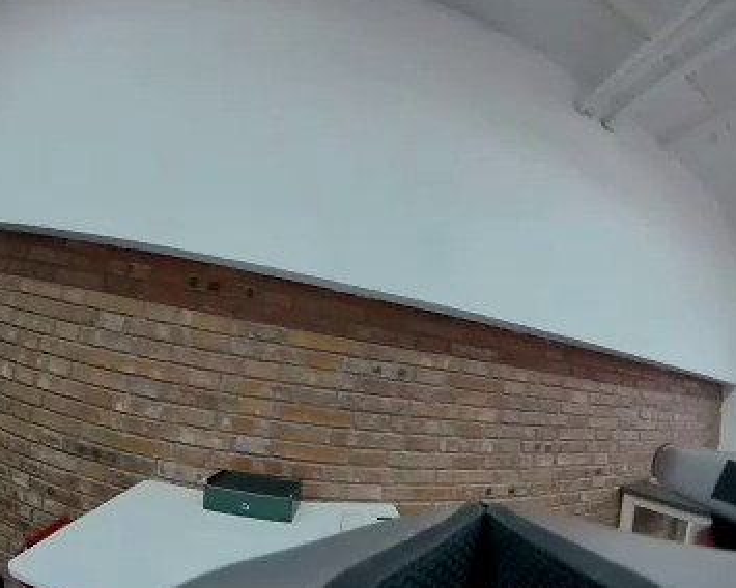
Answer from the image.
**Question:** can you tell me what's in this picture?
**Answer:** a white table with a dark green box on it stands by a brick wall that's white higher up, with part of the gripper at the bottom edge and a cabinet off to the right.

**Question:** what is distance of point 562,100 to the camera
**Answer:** About 4.8 feet

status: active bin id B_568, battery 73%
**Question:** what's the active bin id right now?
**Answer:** the active bin id is B_568.

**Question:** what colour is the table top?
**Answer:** it's white

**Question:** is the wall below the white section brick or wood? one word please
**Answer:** brick

